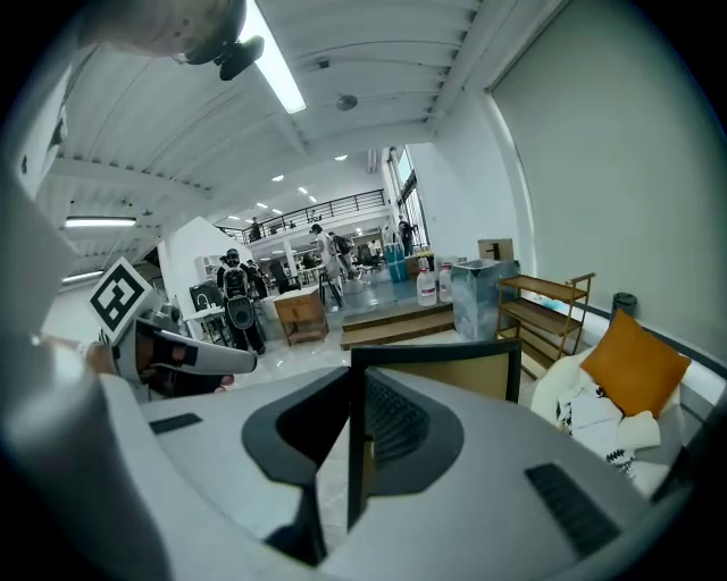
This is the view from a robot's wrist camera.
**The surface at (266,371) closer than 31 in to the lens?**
No.

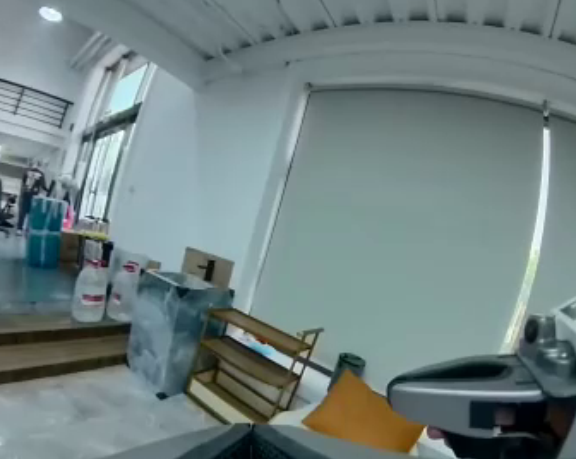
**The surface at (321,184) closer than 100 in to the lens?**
Yes.

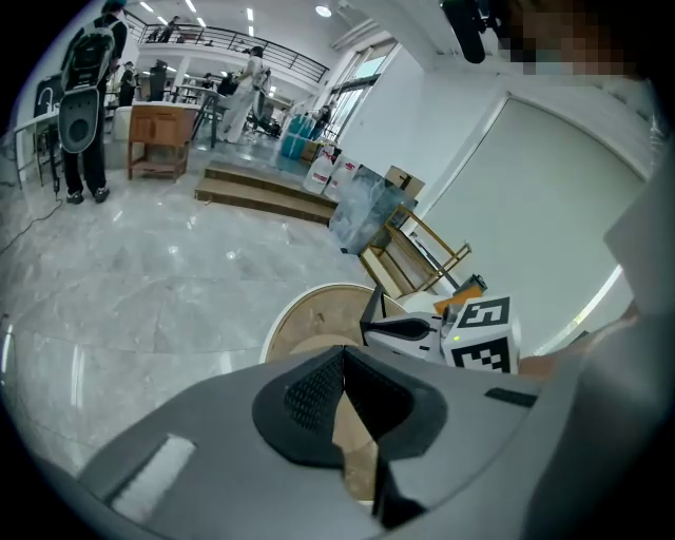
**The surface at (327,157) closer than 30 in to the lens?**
No.

